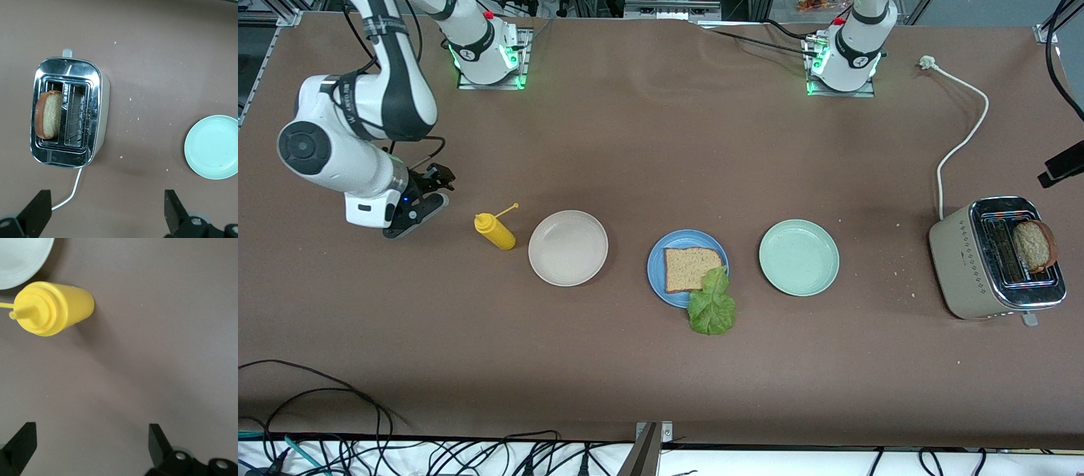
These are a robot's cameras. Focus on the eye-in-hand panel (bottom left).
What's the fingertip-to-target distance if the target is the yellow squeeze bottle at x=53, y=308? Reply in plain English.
It's 10.6 cm.
